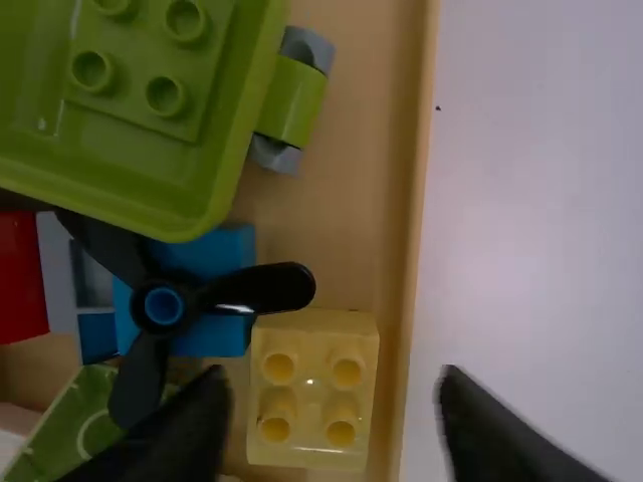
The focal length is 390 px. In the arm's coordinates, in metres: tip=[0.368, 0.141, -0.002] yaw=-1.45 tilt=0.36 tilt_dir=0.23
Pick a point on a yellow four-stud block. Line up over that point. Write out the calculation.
Yellow four-stud block: pixel (313, 391)
Spot straight below the gripper: (332, 383)
Error right in the picture: about -0.005 m
Error up in the picture: about -0.002 m
Picture right, in the arm's axes = (cos(yaw), sin(yaw)) = (cos(-1.45), sin(-1.45)) = (0.121, -0.993)
Picture up, in the arm's axes = (-sin(yaw), cos(yaw)) = (0.993, 0.121)
Move = error right * picture right + error up * picture up = -0.005 * (0.121, -0.993) + (-0.002) * (0.993, 0.121) = (-0.003, 0.005) m
New position = tip + move = (0.368, 0.141) + (-0.003, 0.005) = (0.365, 0.146) m
Distance to move = sqrt((-0.003)^2 + 0.005^2) = 0.006 m
Lined up already (within 0.02 m)? 0.006 < 0.02, so yes
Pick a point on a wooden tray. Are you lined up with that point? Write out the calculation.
Wooden tray: pixel (422, 151)
Spot straight below the gripper: (332, 383)
Error right in the picture: about 0.024 m
Error up in the picture: about 0.058 m
Picture right, in the arm's axes = (cos(yaw), sin(yaw)) = (cos(-1.45), sin(-1.45)) = (0.121, -0.993)
Picture up, in the arm's axes = (-sin(yaw), cos(yaw)) = (0.993, 0.121)
Move = error right * picture right + error up * picture up = 0.024 * (0.121, -0.993) + 0.058 * (0.993, 0.121) = (0.060, -0.017) m
New position = tip + move = (0.368, 0.141) + (0.060, -0.017) = (0.428, 0.124) m
Distance to move = sqrt(0.060^2 + (-0.017)^2) = 0.062 m
Lined up (within 0.02 m)? 0.062 >= 0.02, so no
